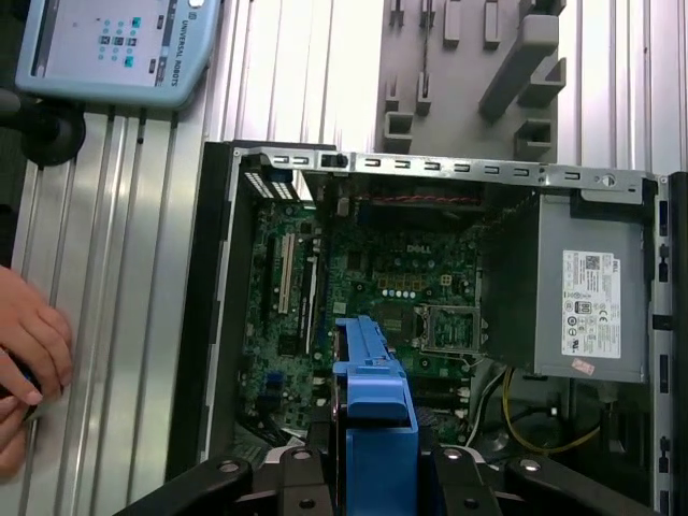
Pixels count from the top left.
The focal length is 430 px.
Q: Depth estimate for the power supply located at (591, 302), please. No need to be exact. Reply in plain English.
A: The camera is separated from the power supply located at (591, 302) by 314mm.
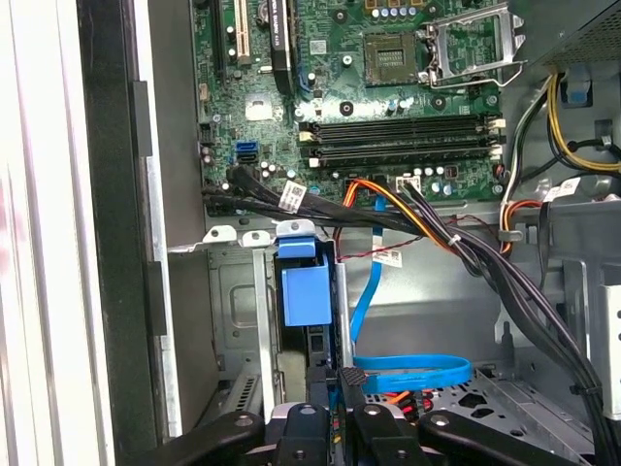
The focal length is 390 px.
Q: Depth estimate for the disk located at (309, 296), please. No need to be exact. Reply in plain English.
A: The camera is separated from the disk located at (309, 296) by 174mm.
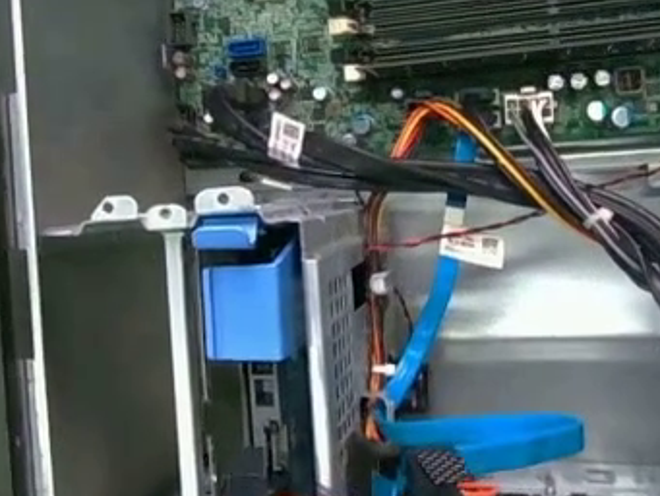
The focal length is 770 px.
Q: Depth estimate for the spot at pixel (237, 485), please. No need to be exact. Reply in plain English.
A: The camera is separated from the spot at pixel (237, 485) by 140mm.
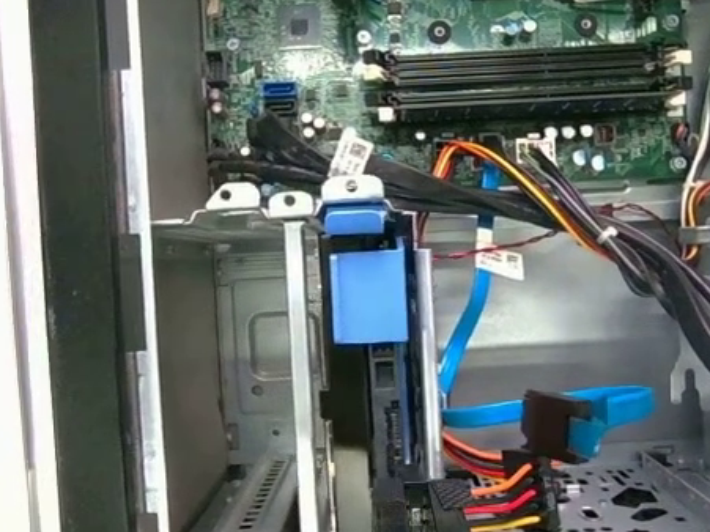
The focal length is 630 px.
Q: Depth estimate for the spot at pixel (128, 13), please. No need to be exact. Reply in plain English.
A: The camera is separated from the spot at pixel (128, 13) by 171mm.
